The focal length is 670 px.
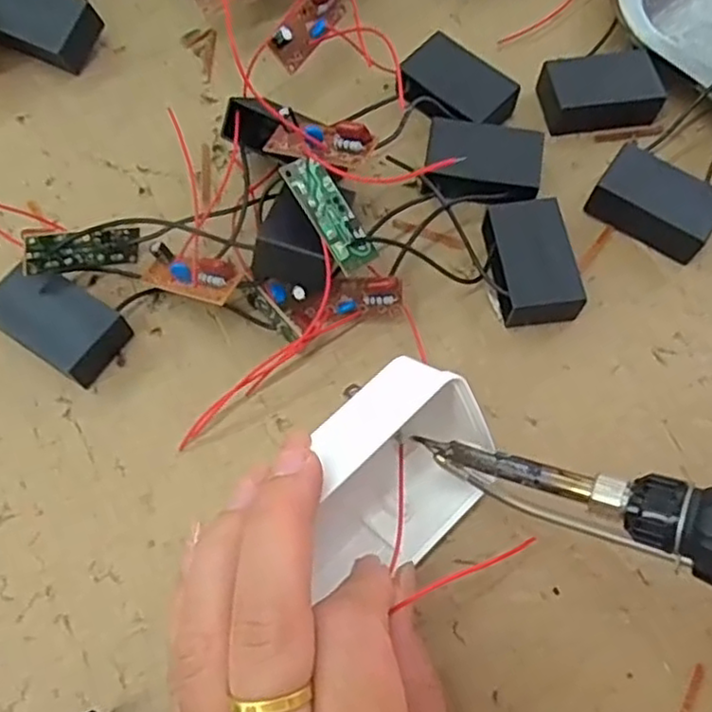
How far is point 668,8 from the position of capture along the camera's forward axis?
13.11 inches

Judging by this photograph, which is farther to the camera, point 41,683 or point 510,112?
point 510,112

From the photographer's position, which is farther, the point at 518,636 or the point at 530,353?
the point at 530,353

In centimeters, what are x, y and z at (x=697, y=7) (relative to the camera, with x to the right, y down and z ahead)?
(17.0, -17.4, 33.4)

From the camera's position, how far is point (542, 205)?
26.7 cm

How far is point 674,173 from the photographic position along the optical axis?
27.4 cm

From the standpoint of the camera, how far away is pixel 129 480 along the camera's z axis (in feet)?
0.784

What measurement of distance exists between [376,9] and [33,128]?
17.2cm

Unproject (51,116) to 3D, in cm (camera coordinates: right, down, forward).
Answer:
(-13.8, -10.9, 30.4)

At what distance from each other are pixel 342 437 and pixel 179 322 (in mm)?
104

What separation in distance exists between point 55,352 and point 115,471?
4.9 cm

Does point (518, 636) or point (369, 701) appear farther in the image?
point (518, 636)

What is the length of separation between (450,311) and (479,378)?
0.099 ft

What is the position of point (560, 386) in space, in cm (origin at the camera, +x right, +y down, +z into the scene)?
(7.8, 1.2, 25.7)

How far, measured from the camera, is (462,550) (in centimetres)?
23.0

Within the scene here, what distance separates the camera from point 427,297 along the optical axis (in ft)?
0.884

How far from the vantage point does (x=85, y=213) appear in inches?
11.08

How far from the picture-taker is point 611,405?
0.253m

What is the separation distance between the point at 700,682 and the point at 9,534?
23.3cm

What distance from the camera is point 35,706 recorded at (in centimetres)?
21.0

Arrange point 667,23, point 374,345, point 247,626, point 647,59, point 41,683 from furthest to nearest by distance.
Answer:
1. point 667,23
2. point 647,59
3. point 374,345
4. point 41,683
5. point 247,626

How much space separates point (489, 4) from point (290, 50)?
0.399ft

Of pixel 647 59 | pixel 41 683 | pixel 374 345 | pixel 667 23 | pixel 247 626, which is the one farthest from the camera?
pixel 667 23
